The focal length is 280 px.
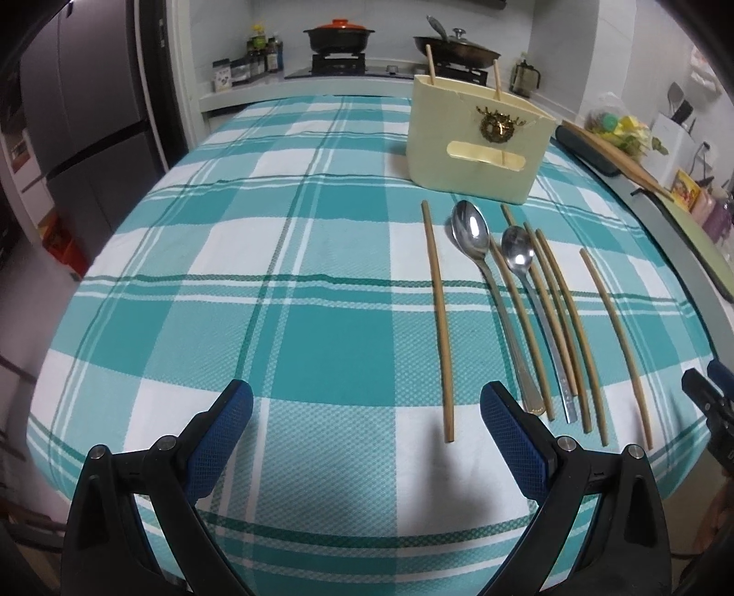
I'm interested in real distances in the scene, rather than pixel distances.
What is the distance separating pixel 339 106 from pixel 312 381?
631 mm

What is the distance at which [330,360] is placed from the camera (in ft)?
0.556

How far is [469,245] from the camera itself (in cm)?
22.9

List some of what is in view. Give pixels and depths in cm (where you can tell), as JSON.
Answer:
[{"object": "cream utensil holder", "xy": [477, 142], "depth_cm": 24.5}, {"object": "pot", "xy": [339, 36]}, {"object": "fridge", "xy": [77, 137]}]

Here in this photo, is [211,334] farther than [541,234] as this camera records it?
No

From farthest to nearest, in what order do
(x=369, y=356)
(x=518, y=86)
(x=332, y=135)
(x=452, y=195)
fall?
(x=518, y=86), (x=332, y=135), (x=452, y=195), (x=369, y=356)

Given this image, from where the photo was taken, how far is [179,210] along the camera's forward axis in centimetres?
27.2

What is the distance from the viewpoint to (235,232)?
0.800ft

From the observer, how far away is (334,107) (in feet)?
1.755

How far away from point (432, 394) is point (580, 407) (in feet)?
0.378

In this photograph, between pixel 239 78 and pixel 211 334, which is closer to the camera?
pixel 211 334

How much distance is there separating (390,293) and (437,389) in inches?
3.06

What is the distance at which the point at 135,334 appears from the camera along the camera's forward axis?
0.169 m

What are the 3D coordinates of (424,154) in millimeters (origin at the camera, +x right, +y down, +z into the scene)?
(65, -163, 274)

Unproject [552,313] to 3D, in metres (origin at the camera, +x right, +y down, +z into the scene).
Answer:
(0.152, 0.008, 0.193)

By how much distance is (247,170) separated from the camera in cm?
32.6

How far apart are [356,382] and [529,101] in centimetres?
128.3

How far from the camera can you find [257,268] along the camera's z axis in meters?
0.216
